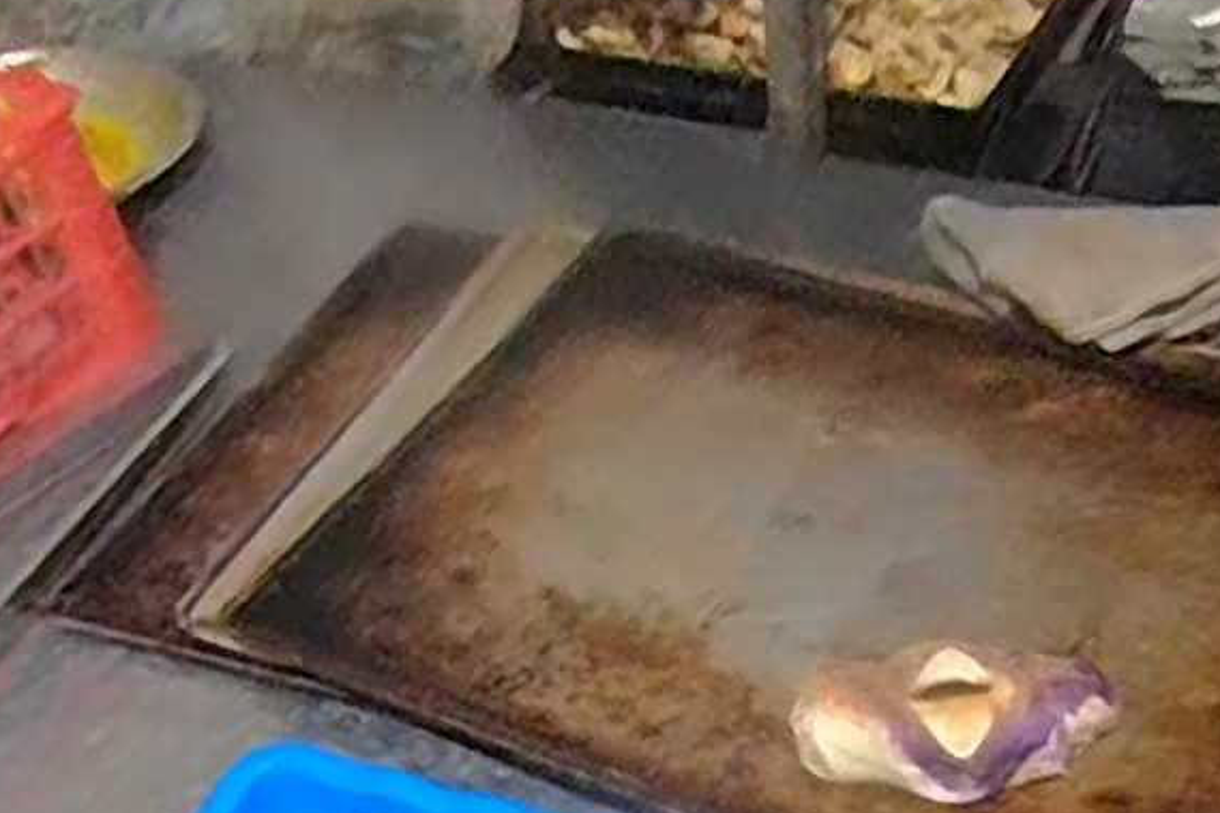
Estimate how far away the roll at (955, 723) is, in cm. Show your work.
Edges: (800, 690), (1113, 728)
Real size ≈ 12.2 cm
Size in the image = sqrt((1113 - 800)^2 + (728 - 690)^2) = 315 px
Focal length ≈ 1400 px
Distance = focal length * real size / size in the image = 1400 * 12.2 / 315 = 54.2 cm
